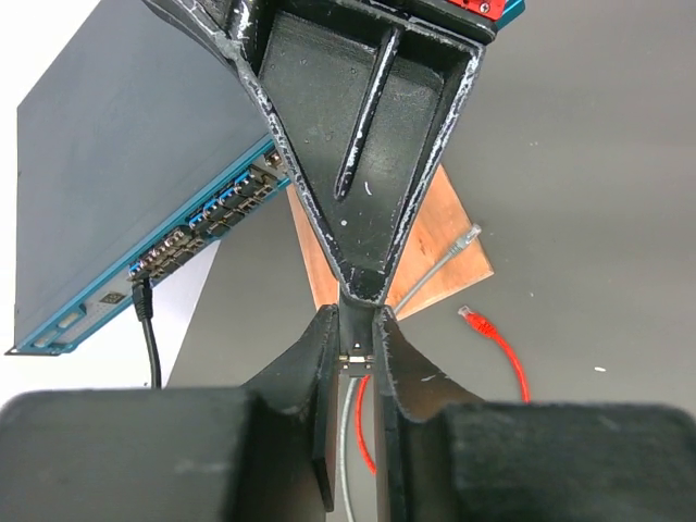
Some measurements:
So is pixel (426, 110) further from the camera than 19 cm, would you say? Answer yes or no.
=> No.
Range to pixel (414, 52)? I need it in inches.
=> It's roughly 4.6 in from the lens.
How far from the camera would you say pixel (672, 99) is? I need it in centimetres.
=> 40.3 cm.
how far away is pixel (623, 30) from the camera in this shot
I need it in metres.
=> Around 0.444 m.
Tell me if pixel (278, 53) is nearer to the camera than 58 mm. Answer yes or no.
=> No.
